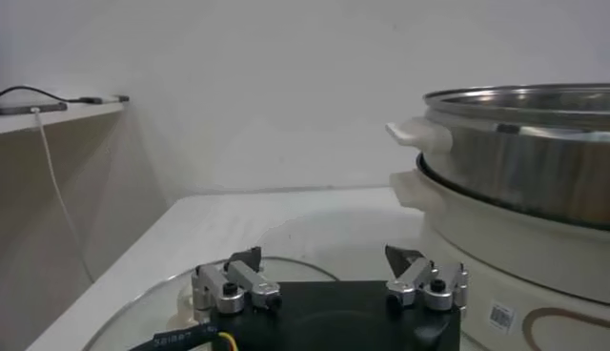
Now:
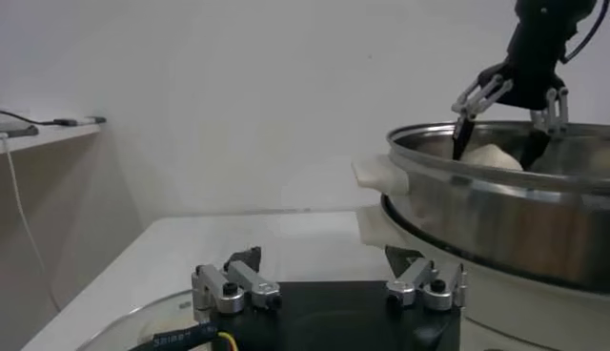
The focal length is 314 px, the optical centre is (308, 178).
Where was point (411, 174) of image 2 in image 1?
[452, 129]
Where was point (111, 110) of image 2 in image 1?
[134, 87]
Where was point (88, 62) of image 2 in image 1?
[111, 39]
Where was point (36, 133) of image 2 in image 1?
[65, 108]
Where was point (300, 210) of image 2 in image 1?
[322, 187]
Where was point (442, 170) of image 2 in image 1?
[487, 119]
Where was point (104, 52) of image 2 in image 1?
[126, 29]
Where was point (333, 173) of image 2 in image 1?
[355, 148]
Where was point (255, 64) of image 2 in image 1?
[277, 38]
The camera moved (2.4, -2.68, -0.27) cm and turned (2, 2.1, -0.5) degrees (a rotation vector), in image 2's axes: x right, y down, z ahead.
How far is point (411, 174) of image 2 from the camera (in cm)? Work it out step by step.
Match in image 1: (452, 129)
Lens distortion: small
Without the rotation = (452, 129) rotated by (-2, -2.1, 0.5) degrees = (438, 142)
Disparity in y = 142 - 174 = -32 px
Pixels from centre = 142 - 178 = -36 px
Depth = (focal length · move down - pixels from centre · move ahead) / disparity = (314 · (-2.68) - (-36) · (-0.27)) / (-32) = (-841.52 - 9.72) / (-32) = -851.24 / (-32) = 26.6 cm
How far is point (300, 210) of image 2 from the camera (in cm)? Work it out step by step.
Match in image 1: (322, 187)
Lens distortion: small
Without the rotation = (322, 187) rotated by (-2, -2.1, 0.5) degrees = (310, 198)
Disparity in y = 198 - 210 = -12 px
Pixels from centre = 198 - 178 = 20 px
Depth = (focal length · move down - pixels from centre · move ahead) / disparity = (314 · (-2.68) - 20 · (-0.27)) / (-12) = (-841.52 - (-5.4)) / (-12) = -836.12 / (-12) = 69.7 cm
